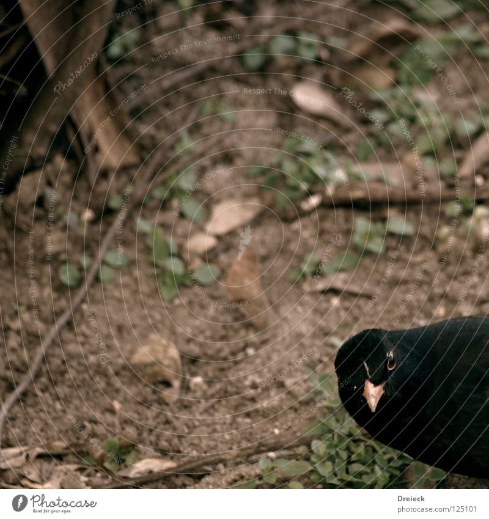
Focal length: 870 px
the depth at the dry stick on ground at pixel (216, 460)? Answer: The z-distance from the camera to the dry stick on ground at pixel (216, 460) is 15.3 inches.
